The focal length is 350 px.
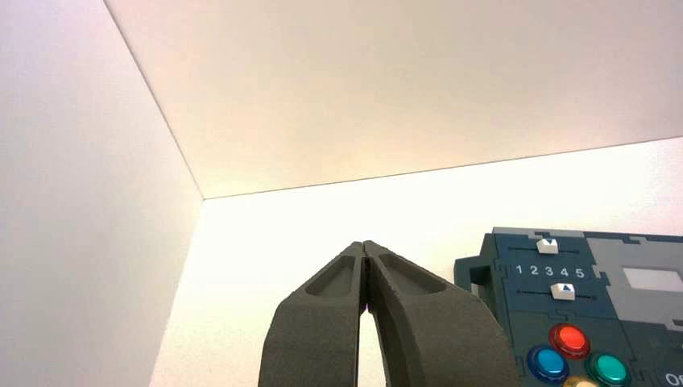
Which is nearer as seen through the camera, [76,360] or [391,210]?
[76,360]

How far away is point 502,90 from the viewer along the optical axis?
1.774 ft

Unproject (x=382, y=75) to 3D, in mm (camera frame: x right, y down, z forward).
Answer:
(62, -180, 517)

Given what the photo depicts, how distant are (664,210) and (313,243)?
52.6 cm

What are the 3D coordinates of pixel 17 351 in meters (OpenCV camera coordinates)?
(-0.262, 0.126, 0.281)

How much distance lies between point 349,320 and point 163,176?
524 millimetres

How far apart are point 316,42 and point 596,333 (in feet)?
1.530

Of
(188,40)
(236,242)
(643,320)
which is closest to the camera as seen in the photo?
(643,320)

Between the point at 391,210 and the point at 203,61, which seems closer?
the point at 203,61

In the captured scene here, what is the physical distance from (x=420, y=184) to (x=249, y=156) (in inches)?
11.79

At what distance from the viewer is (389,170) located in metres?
0.630

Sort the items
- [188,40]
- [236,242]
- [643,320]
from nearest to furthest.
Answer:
[643,320]
[188,40]
[236,242]

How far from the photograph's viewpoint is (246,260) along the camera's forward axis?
1.745 ft

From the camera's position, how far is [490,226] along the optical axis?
528mm

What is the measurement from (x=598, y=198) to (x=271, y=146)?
0.529 metres

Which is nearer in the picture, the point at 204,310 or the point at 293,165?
the point at 204,310

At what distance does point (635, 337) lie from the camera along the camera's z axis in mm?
315

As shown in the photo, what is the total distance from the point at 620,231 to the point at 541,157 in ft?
0.591

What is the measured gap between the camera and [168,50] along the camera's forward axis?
0.485 metres

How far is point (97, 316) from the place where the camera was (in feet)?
1.193

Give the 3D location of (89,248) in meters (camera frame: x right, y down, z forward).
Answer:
(-0.267, 0.056, 0.368)

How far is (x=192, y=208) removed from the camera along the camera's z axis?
0.596m

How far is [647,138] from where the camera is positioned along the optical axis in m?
0.618
